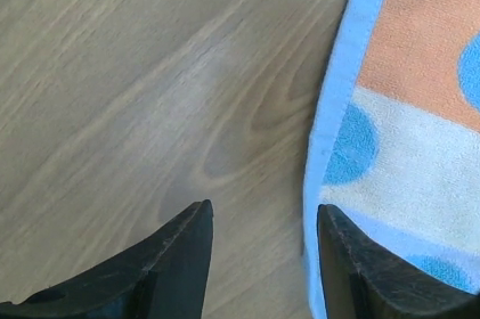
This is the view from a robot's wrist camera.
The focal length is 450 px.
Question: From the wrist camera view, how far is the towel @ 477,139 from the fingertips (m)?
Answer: 0.133 metres

